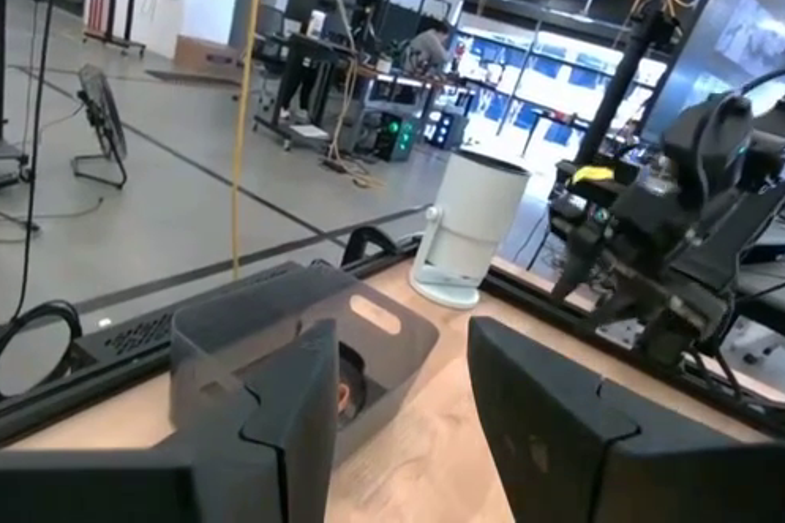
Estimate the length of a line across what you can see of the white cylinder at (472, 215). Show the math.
Real size ≈ 9.8 cm
Endpoints: (436, 202), (508, 228)
Size in the image = √((508 - 436)² + (228 - 202)²) = 77 px
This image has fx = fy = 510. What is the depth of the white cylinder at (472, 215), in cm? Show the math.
Depth = focal length · real size / size in the image = 510 · 9.8 / 77 = 64.9 cm
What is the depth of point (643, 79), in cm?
120.9
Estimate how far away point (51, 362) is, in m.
1.506
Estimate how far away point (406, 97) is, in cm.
547.6
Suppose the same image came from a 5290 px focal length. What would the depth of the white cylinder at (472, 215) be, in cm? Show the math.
Depth = focal length · real size / size in the image = 5290 · 9.8 / 77 = 673.3 cm
